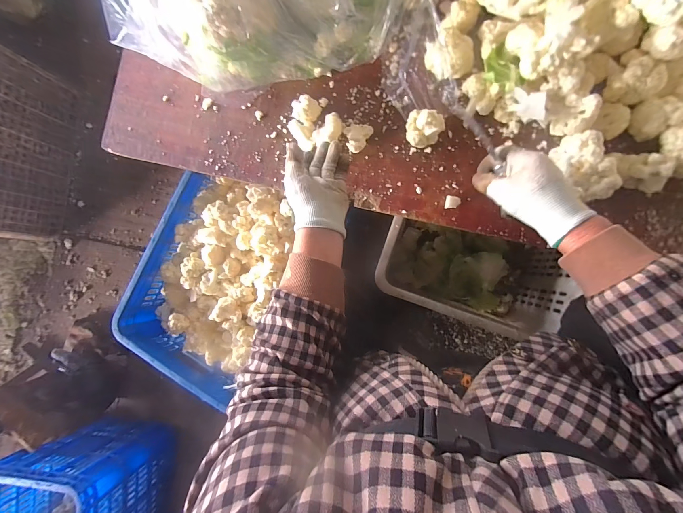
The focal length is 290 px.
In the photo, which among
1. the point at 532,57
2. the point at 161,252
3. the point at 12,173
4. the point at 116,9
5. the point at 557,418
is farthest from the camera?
the point at 12,173

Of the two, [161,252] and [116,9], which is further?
[161,252]

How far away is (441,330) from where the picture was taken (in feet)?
2.685

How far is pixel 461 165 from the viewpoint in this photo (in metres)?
0.467

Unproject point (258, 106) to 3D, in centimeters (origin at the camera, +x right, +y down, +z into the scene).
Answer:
(-14.7, -26.6, 52.2)

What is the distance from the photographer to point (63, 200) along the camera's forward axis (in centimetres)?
102.3

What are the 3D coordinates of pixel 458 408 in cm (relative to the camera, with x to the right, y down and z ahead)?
(10.3, 13.4, 26.0)

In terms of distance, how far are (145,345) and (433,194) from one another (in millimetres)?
679

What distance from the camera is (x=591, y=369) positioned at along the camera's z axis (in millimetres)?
311

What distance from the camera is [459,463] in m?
0.204

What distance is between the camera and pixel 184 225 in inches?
25.83

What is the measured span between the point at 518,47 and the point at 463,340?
65.8cm

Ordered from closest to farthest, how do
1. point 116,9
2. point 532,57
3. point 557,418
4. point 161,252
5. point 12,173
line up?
point 557,418 < point 532,57 < point 116,9 < point 161,252 < point 12,173

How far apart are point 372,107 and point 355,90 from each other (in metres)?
0.042

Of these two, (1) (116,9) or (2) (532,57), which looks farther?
(1) (116,9)

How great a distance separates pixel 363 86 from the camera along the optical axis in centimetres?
49.4

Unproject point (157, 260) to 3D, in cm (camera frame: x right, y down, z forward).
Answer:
(-40.8, 0.9, 65.4)

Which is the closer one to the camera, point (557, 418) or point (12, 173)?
point (557, 418)

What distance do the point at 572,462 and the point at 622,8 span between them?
1.582 ft

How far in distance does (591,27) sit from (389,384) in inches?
19.46

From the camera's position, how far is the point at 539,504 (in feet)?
0.571

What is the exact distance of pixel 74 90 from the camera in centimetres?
101.5

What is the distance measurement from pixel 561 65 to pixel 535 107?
4.8cm
